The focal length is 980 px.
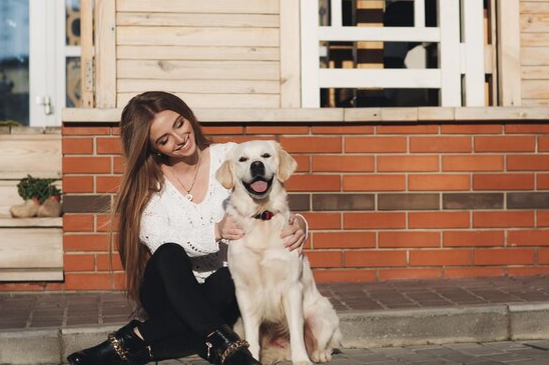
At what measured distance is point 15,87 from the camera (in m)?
9.59

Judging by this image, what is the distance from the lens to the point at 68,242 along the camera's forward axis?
6.66 metres

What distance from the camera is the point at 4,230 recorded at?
6895 mm

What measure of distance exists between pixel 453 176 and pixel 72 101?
13.3 feet

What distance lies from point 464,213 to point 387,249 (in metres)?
0.61

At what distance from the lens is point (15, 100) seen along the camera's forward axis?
9.59 meters

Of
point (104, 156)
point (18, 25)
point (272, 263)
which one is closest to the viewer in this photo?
point (272, 263)

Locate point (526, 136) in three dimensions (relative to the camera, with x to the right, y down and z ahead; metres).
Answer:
(1.80, -0.33, 7.00)

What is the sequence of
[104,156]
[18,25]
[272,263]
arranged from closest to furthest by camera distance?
[272,263], [104,156], [18,25]

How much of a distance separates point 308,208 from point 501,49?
183cm

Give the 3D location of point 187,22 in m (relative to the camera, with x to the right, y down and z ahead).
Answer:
(-0.61, -1.13, 6.87)

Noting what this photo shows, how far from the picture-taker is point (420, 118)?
6.86 m

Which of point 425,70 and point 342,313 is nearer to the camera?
point 342,313

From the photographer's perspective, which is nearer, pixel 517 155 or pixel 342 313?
pixel 342 313

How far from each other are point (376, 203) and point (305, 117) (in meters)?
0.79

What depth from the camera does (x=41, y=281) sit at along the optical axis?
6.63m

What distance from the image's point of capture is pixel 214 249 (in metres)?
4.90

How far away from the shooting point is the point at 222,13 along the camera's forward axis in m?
6.90

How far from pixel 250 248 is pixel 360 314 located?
1056 millimetres

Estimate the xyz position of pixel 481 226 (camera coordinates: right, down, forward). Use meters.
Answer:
(1.46, 0.31, 6.95)

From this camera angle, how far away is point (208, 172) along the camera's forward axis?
5168mm

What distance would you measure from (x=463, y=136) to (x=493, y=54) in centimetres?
74
